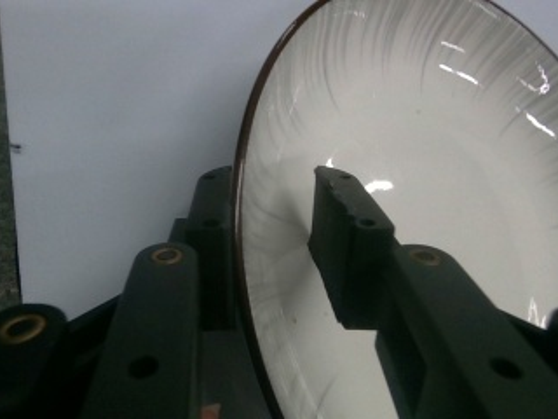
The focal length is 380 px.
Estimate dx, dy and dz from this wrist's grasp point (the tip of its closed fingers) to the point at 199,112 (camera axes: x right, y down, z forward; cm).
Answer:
(-2.2, -2.6, 1.1)

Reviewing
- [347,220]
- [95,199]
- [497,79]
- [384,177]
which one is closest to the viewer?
[347,220]

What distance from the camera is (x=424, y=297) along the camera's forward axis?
62 mm

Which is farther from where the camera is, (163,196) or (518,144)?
(518,144)

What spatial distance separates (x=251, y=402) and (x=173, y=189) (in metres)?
0.065

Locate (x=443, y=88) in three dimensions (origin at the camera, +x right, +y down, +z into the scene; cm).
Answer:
(6.4, -4.8, 15.4)

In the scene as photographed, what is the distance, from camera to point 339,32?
0.381 feet

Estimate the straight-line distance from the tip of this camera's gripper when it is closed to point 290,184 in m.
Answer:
0.008

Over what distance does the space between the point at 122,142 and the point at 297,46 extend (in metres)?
0.056

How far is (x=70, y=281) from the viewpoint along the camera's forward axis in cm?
9.4

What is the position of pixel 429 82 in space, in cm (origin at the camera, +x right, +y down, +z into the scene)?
(5.8, -4.9, 15.0)

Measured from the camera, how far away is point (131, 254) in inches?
4.00

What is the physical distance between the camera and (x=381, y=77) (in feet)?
0.452

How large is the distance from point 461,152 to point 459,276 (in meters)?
0.104

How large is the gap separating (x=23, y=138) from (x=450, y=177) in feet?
0.477

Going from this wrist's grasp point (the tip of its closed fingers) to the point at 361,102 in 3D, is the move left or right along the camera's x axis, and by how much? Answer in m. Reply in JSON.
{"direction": "right", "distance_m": 0.032}

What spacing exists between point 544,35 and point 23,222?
26.9cm

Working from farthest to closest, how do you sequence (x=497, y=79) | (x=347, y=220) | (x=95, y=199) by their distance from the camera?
(x=497, y=79) > (x=95, y=199) > (x=347, y=220)

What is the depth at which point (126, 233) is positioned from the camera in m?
0.102

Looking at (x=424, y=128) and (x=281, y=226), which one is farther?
(x=424, y=128)

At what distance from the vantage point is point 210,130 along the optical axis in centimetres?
11.9

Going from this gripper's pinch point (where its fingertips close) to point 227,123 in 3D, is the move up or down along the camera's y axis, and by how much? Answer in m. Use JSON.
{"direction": "up", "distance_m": 0.024}

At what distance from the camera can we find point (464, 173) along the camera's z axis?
0.155 metres

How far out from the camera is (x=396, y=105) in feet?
0.471

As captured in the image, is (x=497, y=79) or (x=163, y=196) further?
(x=497, y=79)

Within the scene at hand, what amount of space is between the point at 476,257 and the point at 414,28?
3.39 inches

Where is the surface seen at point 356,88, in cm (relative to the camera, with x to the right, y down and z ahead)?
(2.6, -4.1, 13.2)
